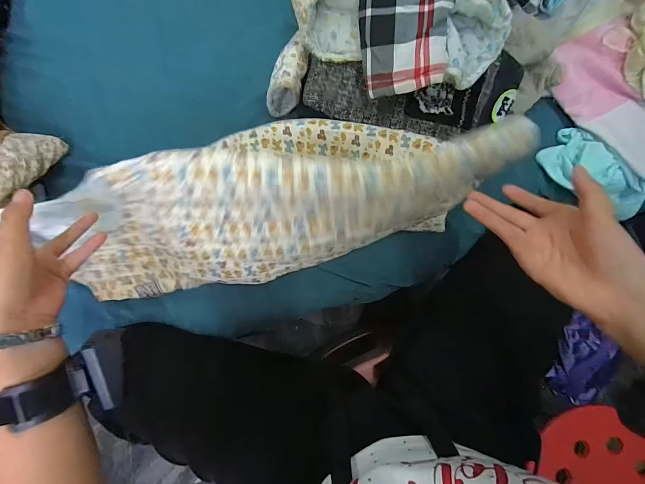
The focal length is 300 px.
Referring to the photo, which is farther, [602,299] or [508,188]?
[508,188]

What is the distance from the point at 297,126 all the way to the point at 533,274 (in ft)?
1.06

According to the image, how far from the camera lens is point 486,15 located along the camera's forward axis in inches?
14.45

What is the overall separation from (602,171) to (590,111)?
0.339 feet

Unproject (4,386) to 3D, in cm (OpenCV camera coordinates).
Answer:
(-24.5, 11.1, 23.2)

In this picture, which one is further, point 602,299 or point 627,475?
point 627,475

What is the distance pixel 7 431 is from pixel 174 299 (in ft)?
0.72

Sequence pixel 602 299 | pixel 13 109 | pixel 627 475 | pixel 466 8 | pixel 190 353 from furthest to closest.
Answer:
pixel 627 475 > pixel 13 109 > pixel 190 353 > pixel 466 8 > pixel 602 299

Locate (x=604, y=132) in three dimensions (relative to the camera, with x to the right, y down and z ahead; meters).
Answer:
(0.432, -0.167, 0.461)

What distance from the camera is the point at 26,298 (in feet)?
0.81

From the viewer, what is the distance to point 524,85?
480mm

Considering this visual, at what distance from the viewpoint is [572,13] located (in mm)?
445

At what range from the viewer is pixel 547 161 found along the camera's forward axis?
1.511 feet

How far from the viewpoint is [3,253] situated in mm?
242

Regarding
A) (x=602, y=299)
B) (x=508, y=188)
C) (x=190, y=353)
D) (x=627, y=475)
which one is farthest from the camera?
(x=627, y=475)

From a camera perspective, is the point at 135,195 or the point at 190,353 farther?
the point at 190,353

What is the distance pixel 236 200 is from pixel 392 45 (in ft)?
0.86

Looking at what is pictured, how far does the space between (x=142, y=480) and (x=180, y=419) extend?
0.66 metres

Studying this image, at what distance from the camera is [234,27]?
54.4cm

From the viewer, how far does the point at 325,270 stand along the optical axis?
1.469ft

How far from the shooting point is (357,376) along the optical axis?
1.965 ft

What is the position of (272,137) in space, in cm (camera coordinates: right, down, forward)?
(-6.8, -14.2, 40.8)

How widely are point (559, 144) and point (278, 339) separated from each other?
29.78 inches
